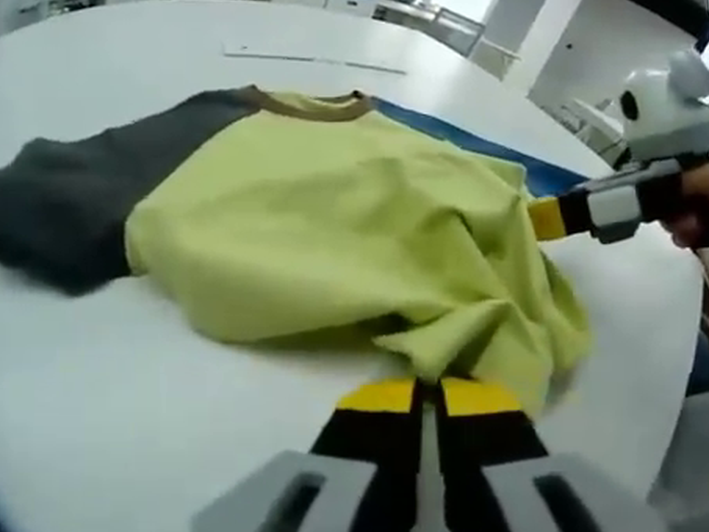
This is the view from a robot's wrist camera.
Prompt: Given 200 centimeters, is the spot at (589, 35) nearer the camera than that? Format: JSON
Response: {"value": false}

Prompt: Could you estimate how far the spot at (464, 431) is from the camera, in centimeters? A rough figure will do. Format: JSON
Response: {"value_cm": 8}

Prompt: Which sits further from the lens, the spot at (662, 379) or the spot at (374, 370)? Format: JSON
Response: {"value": "spot at (662, 379)"}

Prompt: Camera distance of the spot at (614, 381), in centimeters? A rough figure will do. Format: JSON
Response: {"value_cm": 16}

